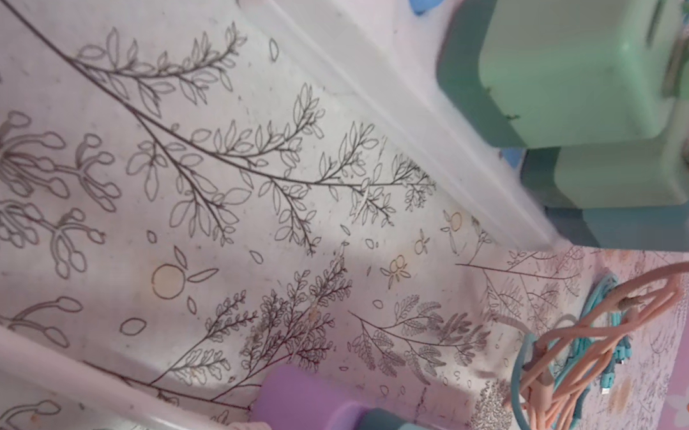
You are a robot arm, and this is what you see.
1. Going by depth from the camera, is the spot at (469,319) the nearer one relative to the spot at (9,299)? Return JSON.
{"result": false}
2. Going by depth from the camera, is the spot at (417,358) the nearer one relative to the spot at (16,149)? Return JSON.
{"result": false}
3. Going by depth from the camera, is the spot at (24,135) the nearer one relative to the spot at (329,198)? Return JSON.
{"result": true}
